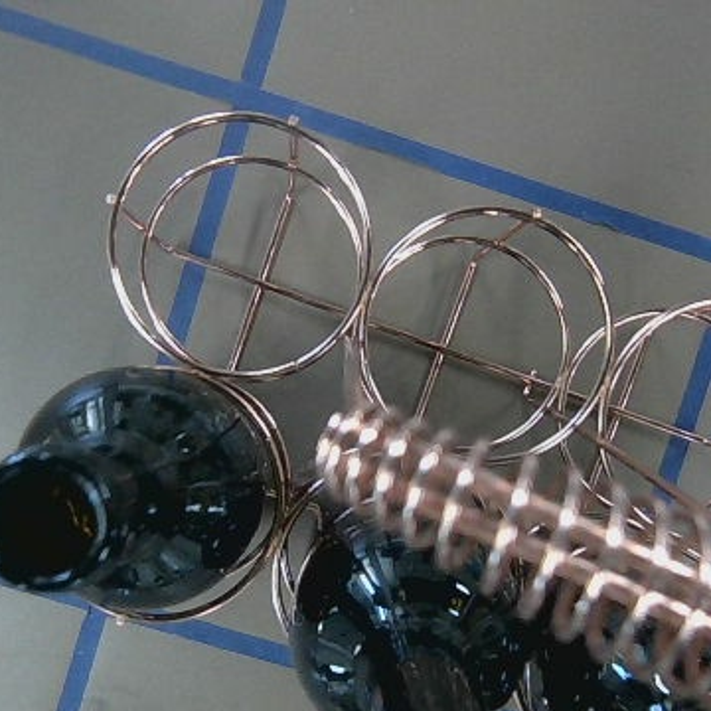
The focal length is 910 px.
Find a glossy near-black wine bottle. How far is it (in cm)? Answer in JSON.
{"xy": [135, 492], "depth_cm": 18.4}
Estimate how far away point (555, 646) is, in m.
0.293
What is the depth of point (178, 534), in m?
0.240
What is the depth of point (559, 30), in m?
0.407
